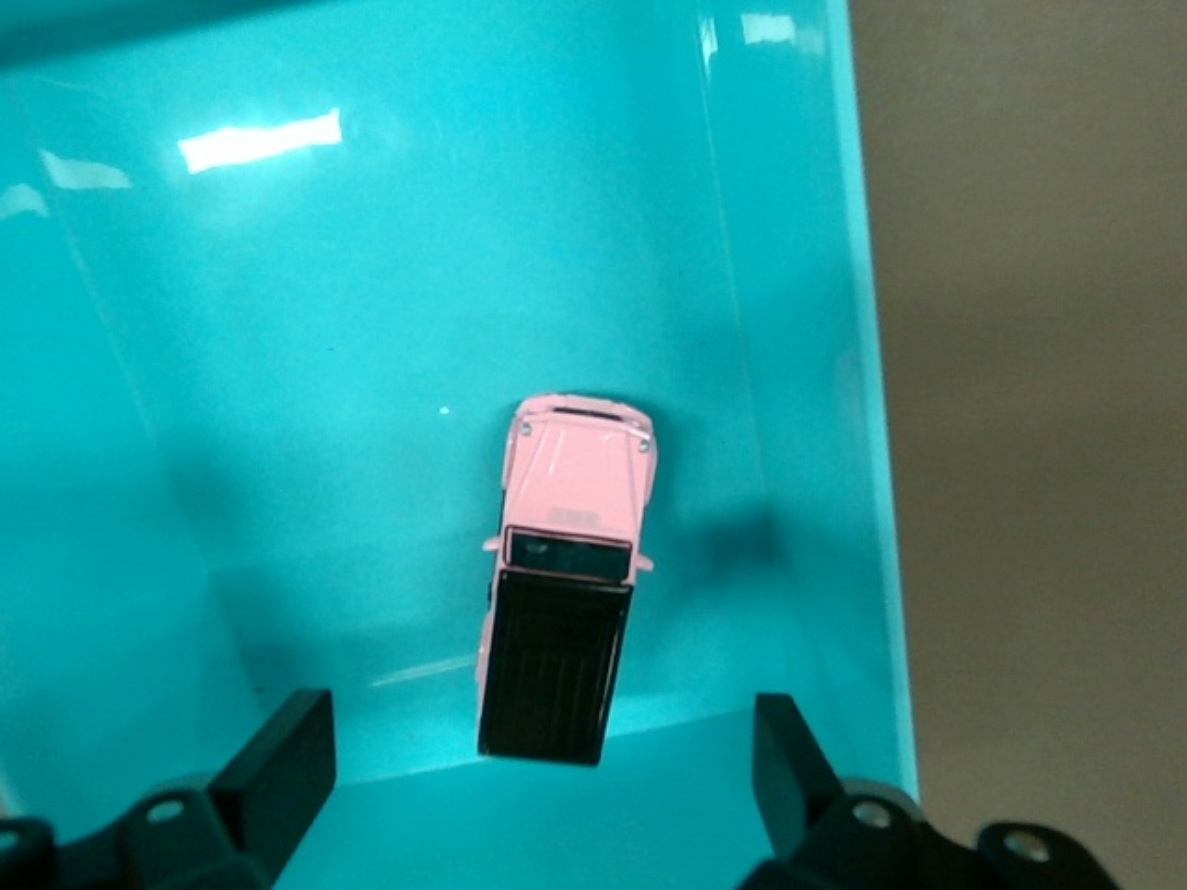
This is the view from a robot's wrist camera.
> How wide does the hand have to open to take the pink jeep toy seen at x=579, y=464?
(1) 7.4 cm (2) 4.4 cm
2
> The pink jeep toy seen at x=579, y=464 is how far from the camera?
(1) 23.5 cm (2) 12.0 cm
1
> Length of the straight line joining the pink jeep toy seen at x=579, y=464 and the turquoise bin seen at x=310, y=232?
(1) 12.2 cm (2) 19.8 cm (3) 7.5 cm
1
